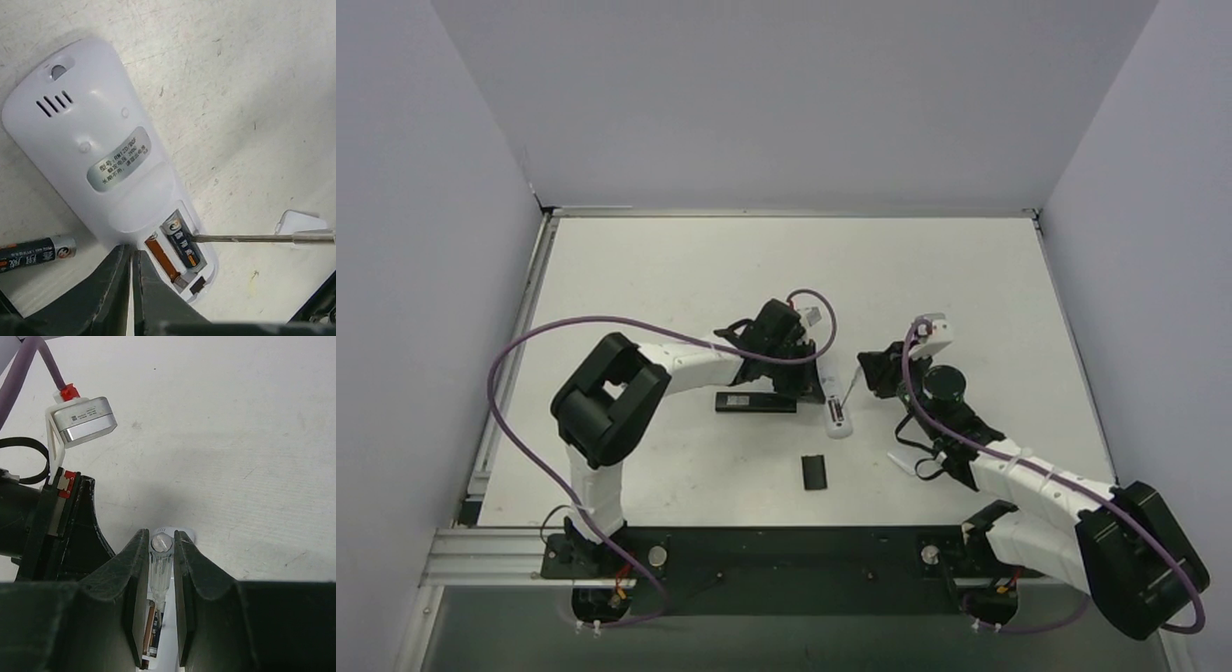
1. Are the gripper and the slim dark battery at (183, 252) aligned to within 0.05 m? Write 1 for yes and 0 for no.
1
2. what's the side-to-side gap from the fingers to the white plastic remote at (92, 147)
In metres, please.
0.012 m left, approximately.
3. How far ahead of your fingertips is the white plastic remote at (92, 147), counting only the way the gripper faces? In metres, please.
0.009 m along the approach axis.
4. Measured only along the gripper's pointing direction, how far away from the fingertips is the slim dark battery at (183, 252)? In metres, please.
Around 0.013 m to go.
